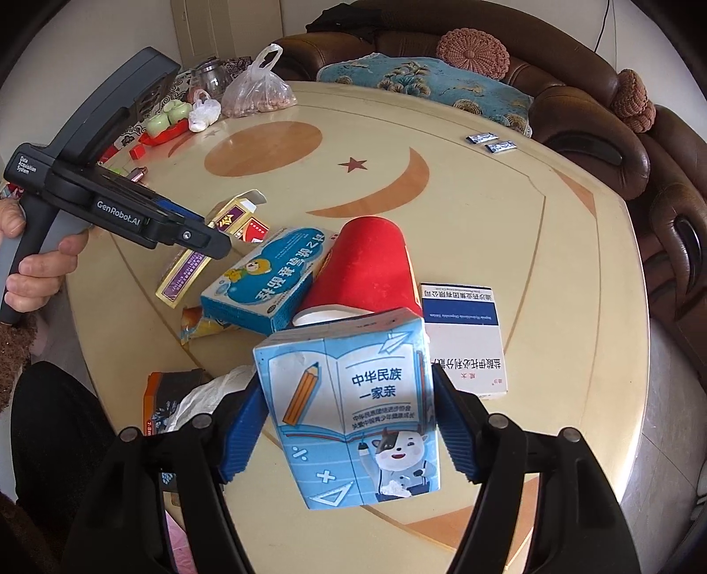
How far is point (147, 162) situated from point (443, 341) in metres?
0.643

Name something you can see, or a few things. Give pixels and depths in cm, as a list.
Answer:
- blue milk carton (353, 411): 9.0 cm

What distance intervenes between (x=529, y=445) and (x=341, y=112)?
1.836 feet

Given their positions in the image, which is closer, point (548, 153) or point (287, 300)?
point (287, 300)

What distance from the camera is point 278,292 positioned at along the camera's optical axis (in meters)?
0.162

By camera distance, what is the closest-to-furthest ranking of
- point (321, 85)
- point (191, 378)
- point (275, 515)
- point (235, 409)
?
point (235, 409)
point (275, 515)
point (191, 378)
point (321, 85)

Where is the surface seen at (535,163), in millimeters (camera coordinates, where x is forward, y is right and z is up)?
(348, 324, 236)

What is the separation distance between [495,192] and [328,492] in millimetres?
354

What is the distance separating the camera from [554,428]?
0.492ft

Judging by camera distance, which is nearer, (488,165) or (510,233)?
(510,233)

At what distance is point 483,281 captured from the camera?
0.223 m

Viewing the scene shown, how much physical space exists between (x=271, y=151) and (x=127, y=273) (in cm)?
26.9

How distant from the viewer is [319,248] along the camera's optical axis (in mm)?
201

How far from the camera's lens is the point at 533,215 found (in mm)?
272

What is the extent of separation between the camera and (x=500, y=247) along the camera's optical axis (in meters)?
0.244

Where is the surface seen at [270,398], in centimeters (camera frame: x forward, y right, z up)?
(9.2, -2.9, -3.7)

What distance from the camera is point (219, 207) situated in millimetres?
173

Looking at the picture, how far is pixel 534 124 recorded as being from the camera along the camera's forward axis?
0.614m
